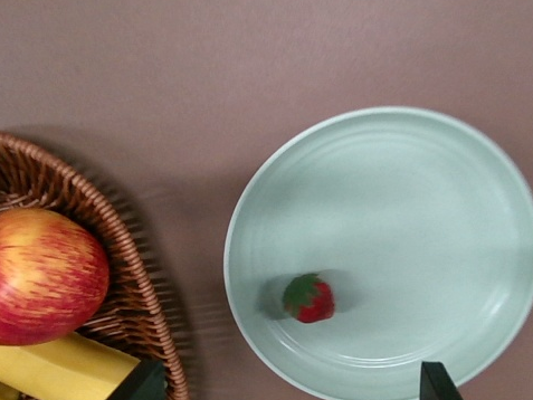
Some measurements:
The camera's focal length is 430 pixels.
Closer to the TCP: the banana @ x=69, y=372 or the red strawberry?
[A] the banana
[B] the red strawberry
[B] the red strawberry
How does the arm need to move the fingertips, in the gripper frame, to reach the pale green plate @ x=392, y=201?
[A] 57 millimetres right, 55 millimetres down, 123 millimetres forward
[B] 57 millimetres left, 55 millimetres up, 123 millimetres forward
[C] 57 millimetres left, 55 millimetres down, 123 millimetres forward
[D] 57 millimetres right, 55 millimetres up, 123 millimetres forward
[D] 57 millimetres right, 55 millimetres up, 123 millimetres forward
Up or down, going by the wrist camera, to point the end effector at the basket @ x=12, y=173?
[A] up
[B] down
[A] up
